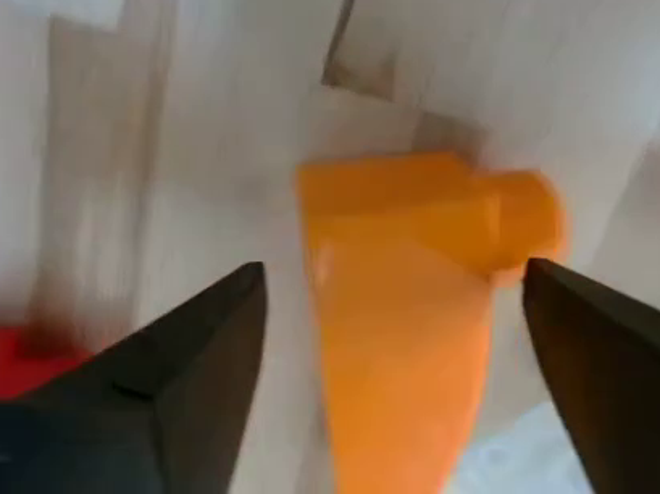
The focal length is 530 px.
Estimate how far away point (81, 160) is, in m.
0.12
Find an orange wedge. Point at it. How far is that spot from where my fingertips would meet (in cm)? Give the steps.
Where the fingertips would meet: at (407, 291), depth ≈ 10.9 cm
Orange wedge: at (413, 301), depth ≈ 10.5 cm
Ahead = object depth - fingertip depth = 10.5 - 10.9 = -0.4 cm
Right of the fingertips ≈ 0.1 cm
Down from the fingertips ≈ 0.1 cm
Distance = √(ahead² + right² + down²) = √((-0.4)² + 0.1² + 0.1²) = 0.4 cm
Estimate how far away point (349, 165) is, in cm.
12.4
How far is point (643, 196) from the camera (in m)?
0.14
